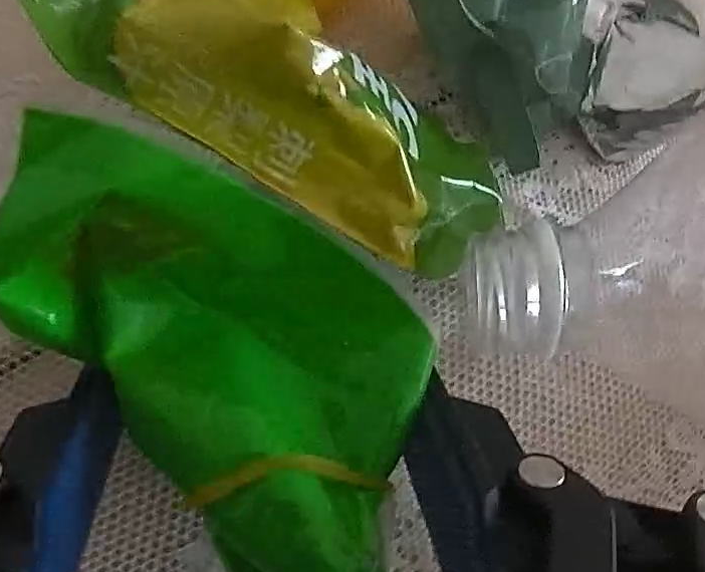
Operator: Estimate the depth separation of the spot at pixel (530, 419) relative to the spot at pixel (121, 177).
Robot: 0.059m behind.
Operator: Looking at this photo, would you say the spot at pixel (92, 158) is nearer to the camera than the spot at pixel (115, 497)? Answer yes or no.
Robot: Yes.
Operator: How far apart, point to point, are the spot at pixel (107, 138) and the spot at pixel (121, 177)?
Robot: About 0.006m.
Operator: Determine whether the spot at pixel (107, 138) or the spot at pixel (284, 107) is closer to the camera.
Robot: The spot at pixel (107, 138) sits closer.
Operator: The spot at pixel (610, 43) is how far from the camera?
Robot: Estimated at 0.167m.
